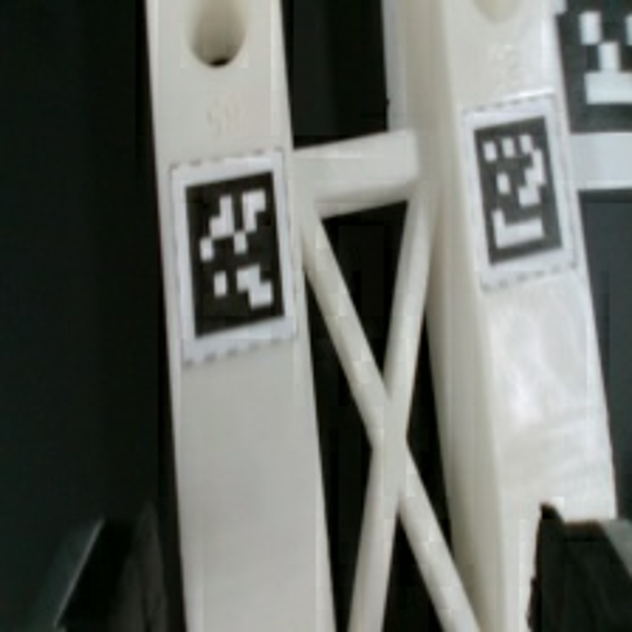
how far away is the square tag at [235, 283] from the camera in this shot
Close to 9.4 cm.

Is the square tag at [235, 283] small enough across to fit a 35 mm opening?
yes

